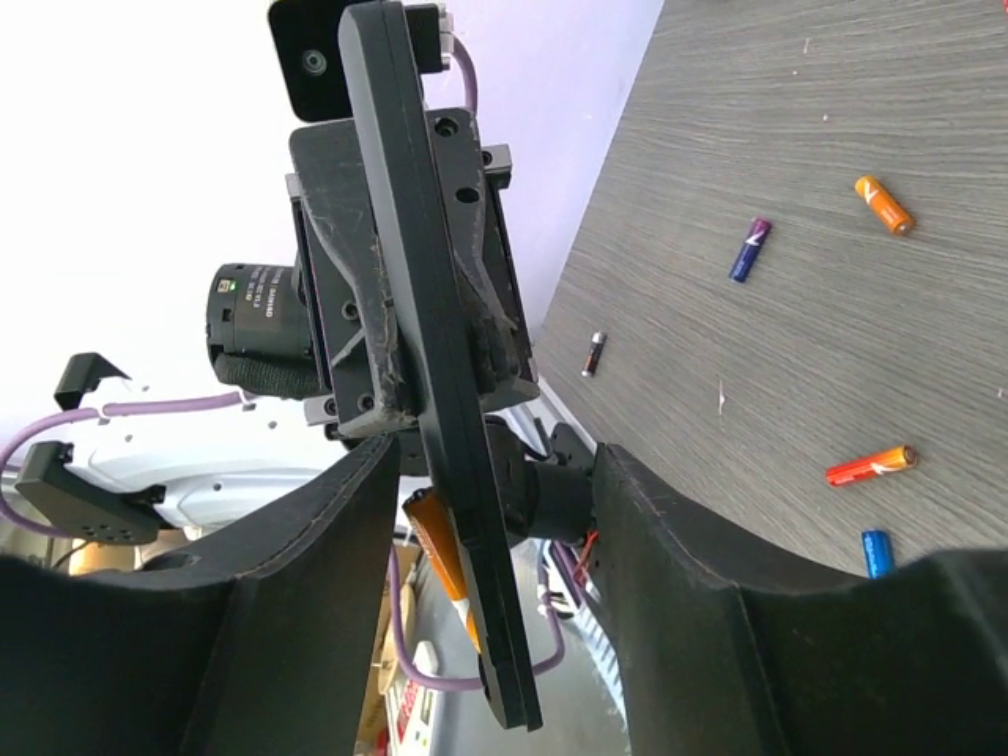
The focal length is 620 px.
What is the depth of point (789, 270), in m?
0.38
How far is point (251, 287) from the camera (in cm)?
27.2
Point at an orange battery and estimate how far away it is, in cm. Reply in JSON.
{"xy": [873, 192], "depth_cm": 32.5}
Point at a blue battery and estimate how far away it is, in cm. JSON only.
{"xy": [761, 227], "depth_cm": 40.2}
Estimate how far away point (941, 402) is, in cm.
27.9
